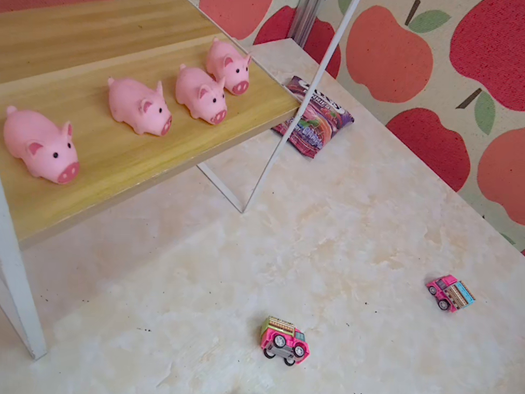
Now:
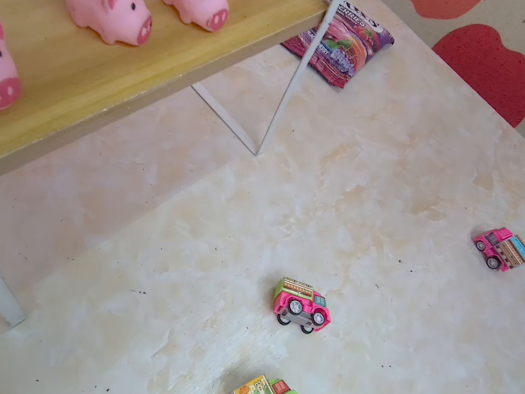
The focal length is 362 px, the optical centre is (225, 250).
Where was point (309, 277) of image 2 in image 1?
[290, 316]
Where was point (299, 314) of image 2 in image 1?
[283, 347]
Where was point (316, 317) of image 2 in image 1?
[297, 350]
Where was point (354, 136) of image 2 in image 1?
[323, 198]
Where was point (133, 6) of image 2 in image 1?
[160, 110]
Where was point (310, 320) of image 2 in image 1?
[292, 353]
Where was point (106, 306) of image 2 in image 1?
[117, 342]
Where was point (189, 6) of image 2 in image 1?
[199, 108]
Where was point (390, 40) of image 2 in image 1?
[351, 119]
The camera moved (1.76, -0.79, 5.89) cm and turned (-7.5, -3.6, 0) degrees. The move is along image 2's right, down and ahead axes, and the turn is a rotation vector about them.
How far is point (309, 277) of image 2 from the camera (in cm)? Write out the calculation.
Match in image 1: (290, 316)
Lens distortion: small
Corrected for the turn = (290, 316) rotated by (7.5, 3.6, 0) degrees = (313, 268)
Disparity in y = 268 - 277 = -9 px, too small to triangulate
Depth by eye: about 36.2 cm
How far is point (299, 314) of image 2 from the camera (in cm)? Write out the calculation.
Match in image 1: (283, 347)
Lens distortion: small, but non-square pixels can throw off triangulation
Depth by eye: about 31.6 cm
